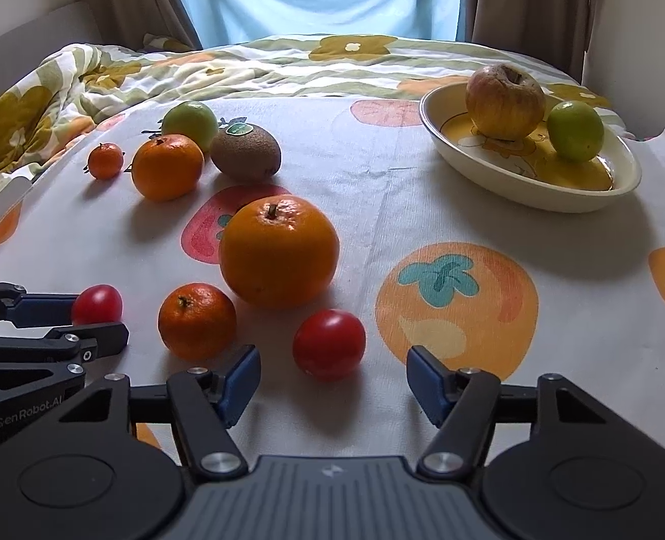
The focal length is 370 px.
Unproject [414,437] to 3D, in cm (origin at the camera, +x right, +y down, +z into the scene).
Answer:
(3.5, 7.1, 14.7)

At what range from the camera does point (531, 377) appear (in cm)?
16.1

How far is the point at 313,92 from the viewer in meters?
0.837

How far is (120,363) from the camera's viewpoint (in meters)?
0.177

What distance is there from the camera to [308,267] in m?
0.175

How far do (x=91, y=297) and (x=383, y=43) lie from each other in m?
1.208

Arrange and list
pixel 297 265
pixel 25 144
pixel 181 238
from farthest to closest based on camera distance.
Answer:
1. pixel 25 144
2. pixel 181 238
3. pixel 297 265

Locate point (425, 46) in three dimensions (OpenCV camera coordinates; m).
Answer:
(0.302, -0.717, 1.042)

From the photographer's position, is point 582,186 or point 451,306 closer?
point 451,306

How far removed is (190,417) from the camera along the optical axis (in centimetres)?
7.1

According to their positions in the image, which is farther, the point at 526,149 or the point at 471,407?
the point at 526,149

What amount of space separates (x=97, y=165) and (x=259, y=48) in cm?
109.0

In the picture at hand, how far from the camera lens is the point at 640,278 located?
0.638 ft

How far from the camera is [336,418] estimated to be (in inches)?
6.13

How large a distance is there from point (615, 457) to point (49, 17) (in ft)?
5.996

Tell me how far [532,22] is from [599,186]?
1352 millimetres

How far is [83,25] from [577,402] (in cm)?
193.0

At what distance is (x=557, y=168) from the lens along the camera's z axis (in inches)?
10.68

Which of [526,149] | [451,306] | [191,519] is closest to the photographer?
[191,519]

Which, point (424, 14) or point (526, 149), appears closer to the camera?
point (526, 149)

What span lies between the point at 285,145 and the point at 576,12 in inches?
56.57

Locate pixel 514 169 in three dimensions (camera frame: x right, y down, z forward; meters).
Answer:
(0.144, -0.079, 0.269)

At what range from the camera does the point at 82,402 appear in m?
0.070
